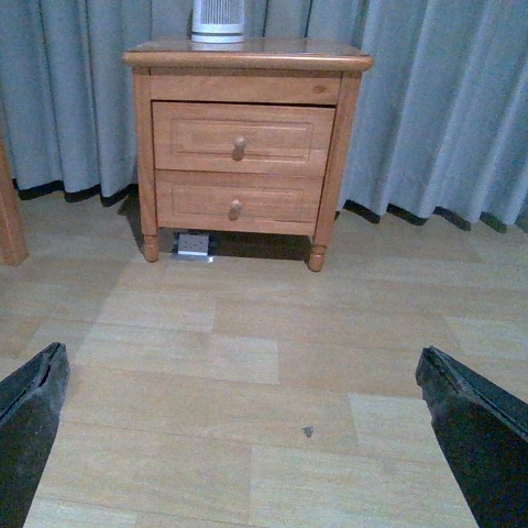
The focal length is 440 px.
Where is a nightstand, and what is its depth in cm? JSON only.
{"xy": [244, 123], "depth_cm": 87.5}
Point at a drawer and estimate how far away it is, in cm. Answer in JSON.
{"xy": [198, 136], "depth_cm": 89.4}
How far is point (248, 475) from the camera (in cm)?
62.9
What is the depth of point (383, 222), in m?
1.344
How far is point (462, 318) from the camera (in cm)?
94.4
